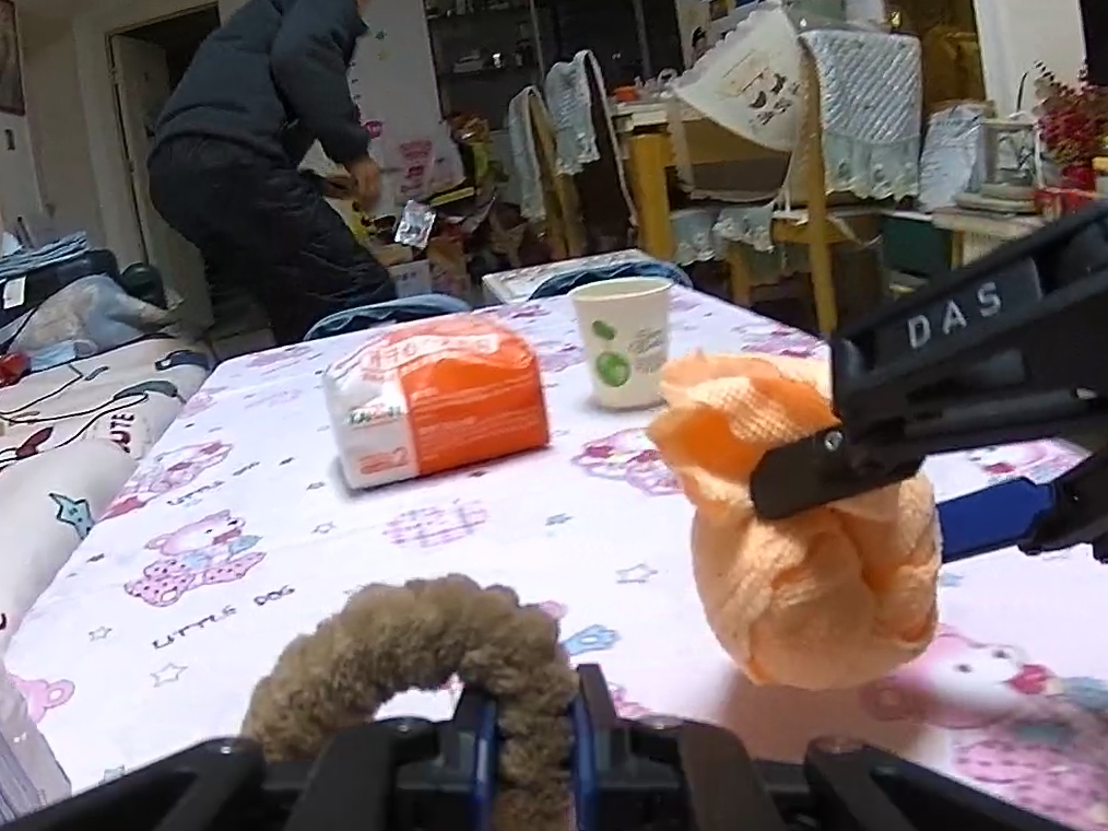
For a two-finger grasp, how wide is the orange tissue pack at (449,391) (cm)? 11.4
How far off is the paper cup at (626,317) from the man at (261,90) (cm)? 110.9
How much distance lies between the orange tissue pack at (449,391) and the orange plush at (826,598), point to point (cm)? 28.7
